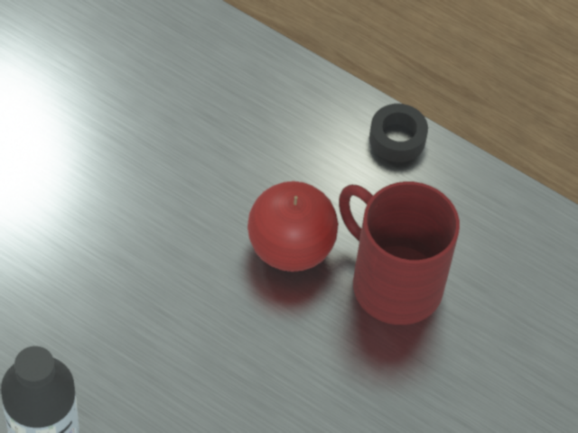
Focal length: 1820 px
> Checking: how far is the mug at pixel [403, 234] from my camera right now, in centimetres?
Maybe 159 cm.
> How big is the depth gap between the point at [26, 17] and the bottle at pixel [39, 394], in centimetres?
About 33 cm further away.
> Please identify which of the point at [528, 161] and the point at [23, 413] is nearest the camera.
The point at [23, 413] is closer.
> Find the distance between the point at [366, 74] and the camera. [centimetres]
280 cm, roughly.
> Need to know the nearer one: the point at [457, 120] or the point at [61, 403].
The point at [61, 403], by the look of it.
